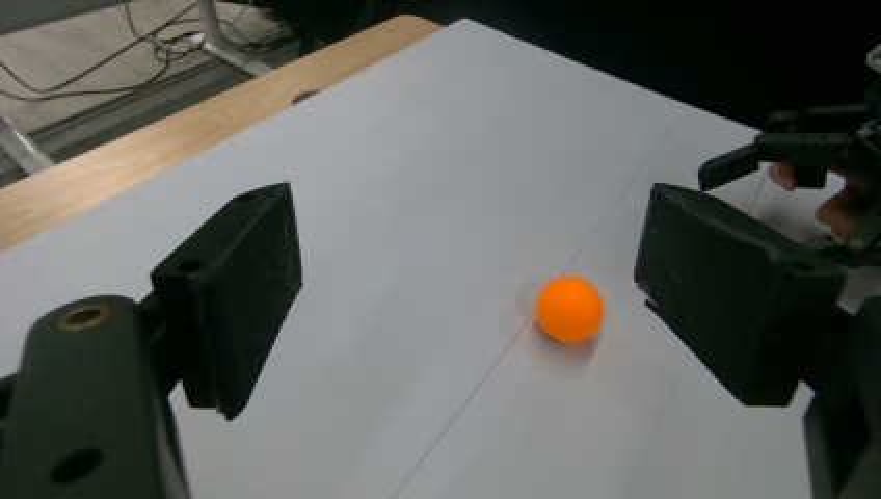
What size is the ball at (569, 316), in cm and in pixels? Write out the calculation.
Real size ≈ 4.0 cm
Endpoints: (569, 275), (569, 344)
Size in pixels = 344 - 275 = 69 px
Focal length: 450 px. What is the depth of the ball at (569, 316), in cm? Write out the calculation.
Distance = focal length × real size / size in pixels = 450 × 4.0 / 69 = 26.1 cm
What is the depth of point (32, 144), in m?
1.336
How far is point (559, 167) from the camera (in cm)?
40.2
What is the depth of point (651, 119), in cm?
46.8
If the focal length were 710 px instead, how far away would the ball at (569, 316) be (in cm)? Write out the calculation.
Distance = focal length × real size / size in pixels = 710 × 4.0 / 69 = 41.2 cm
